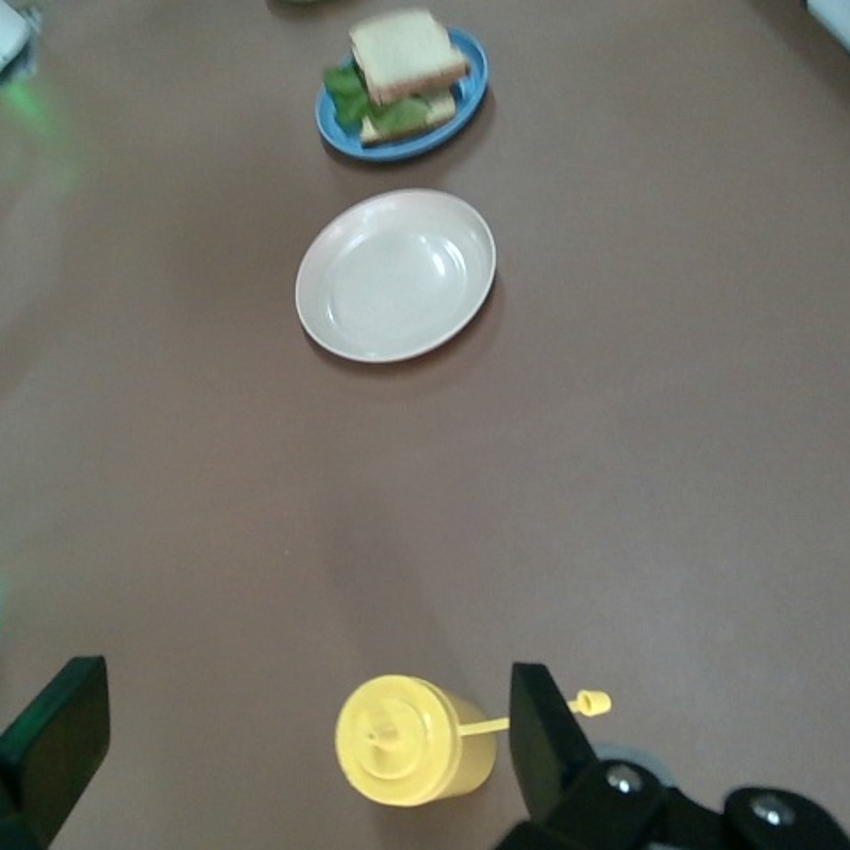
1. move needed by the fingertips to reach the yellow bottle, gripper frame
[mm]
right 36 millimetres, down 109 millimetres, forward 154 millimetres
